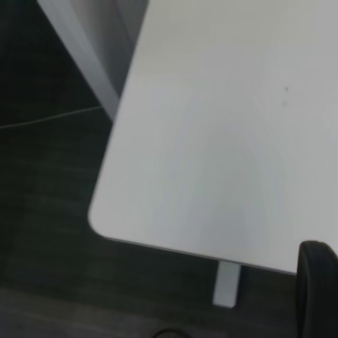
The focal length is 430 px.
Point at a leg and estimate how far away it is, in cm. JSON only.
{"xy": [227, 283], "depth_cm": 146.3}
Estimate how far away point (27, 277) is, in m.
1.560
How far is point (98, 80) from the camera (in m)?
0.650
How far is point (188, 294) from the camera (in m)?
1.469
